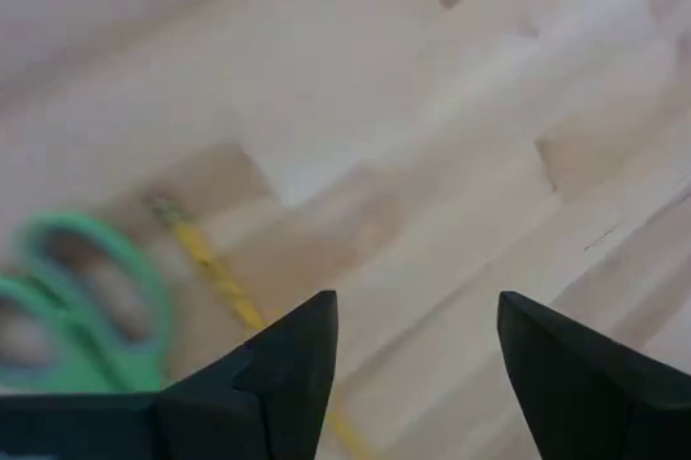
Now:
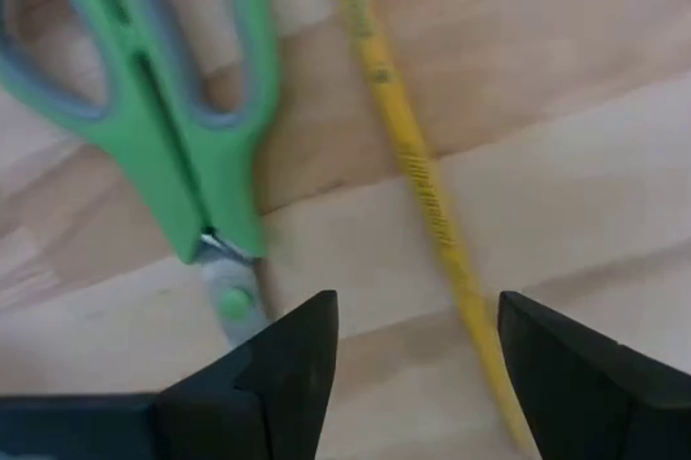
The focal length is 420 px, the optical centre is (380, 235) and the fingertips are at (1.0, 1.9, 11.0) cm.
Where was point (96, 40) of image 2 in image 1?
[41, 324]
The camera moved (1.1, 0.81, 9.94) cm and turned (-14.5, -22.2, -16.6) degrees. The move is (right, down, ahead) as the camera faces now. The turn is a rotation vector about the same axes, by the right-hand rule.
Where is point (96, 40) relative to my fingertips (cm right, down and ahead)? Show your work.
In image 1: (41, 324)
Lens distortion: small
With the camera's turn undone = (41, 324) rotated by (14.5, 22.2, 16.6) degrees = (257, 149)
Parallax in x = 257 − 96 = 161 px
Pixels from centre = 257 − 380 = -123 px
Depth = (focal length × move right − pixels from centre × move ahead) ÷ parallax = (420 × 1.1 − (-123) × 9.94) ÷ 161 = (462 − (-1222.62)) ÷ 161 = 1684.62 ÷ 161 = 10.5 cm
Right of the camera ≈ -7.3 cm
Down from the camera ≈ -4.9 cm
Offset = (right, down, depth) − fingertips = (-7.3, -4.9, 10.5) − (1.0, 1.9, 11.0) = (-8.3, -6.8, -0.5) cm
Between the fingers? no
